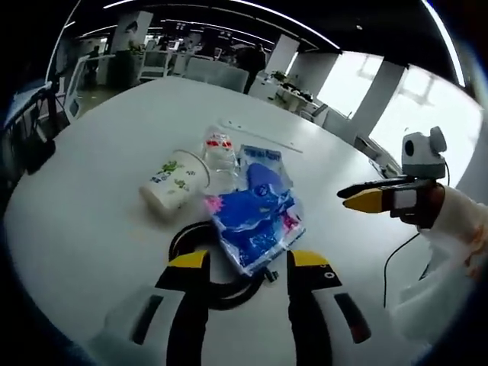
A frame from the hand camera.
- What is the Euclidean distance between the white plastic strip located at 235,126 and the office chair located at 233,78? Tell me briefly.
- Looks like 715 mm.
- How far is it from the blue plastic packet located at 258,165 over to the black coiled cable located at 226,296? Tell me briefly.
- 259 mm or so.
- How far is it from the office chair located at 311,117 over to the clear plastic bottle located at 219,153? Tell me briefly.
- roughly 2924 mm
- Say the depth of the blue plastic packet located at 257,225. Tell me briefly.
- It's 184 mm away.
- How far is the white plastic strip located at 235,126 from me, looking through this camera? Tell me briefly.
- That's 478 mm.
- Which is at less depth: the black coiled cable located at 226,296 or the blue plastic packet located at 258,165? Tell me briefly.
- the black coiled cable
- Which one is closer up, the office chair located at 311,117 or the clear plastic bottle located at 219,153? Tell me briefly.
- Going with the clear plastic bottle.
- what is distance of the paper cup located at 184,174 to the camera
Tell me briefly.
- It's roughly 186 mm from the lens.
